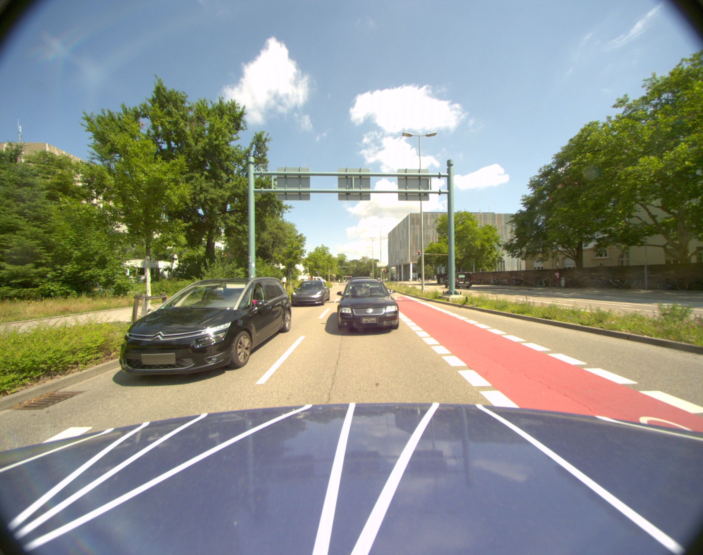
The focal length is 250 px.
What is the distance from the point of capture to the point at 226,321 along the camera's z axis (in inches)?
166

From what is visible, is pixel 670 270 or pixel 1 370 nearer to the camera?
pixel 1 370

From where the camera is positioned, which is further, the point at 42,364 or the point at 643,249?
the point at 643,249

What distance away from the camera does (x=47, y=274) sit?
12.2 m

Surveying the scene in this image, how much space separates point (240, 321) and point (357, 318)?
9.21 ft

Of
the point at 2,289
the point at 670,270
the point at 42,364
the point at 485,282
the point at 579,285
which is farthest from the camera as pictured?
the point at 485,282

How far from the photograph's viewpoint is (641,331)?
5606 millimetres

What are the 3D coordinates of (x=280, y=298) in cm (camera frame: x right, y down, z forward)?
(-210, 53, 718)

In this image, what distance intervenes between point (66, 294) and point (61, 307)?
2.75 m

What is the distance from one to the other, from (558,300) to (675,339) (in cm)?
1467

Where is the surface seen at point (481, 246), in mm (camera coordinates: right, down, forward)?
(24497, -6439, 47246)

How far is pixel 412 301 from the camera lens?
1526 cm

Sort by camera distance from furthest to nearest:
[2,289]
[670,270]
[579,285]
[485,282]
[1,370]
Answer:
[485,282], [579,285], [670,270], [2,289], [1,370]

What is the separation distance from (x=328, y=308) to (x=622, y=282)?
96.7 ft

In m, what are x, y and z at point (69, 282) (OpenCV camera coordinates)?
(-14.48, 0.11, 12.61)

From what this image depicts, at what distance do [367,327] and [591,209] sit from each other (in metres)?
27.2

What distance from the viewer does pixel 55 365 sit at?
3.85 metres

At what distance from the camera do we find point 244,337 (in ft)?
15.0

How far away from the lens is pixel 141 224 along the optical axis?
6149mm

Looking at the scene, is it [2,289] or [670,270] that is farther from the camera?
[670,270]

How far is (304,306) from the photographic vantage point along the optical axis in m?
14.0

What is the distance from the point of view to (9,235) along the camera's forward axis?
11.5m

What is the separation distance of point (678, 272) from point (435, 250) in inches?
1271
